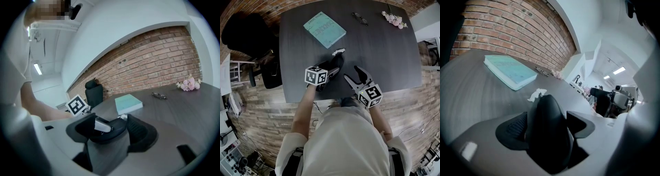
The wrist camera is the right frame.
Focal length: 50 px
In this photo, of the spot at pixel (529, 117) and the spot at pixel (578, 45), the more distant one is the spot at pixel (578, 45).
In this photo, of the spot at pixel (542, 57) and the spot at pixel (563, 67), the more distant one is the spot at pixel (563, 67).
In this photo, of the spot at pixel (527, 45) and the spot at pixel (533, 95), the more distant one is the spot at pixel (527, 45).
In this image, the depth of the spot at pixel (568, 72) is roughly 108.0 centimeters.
The estimated distance from the spot at pixel (578, 45) to the spot at pixel (568, 72) is 57.2 centimeters.
The vector from the spot at pixel (563, 67) to the spot at pixel (529, 117) has a length of 116.9 centimeters.
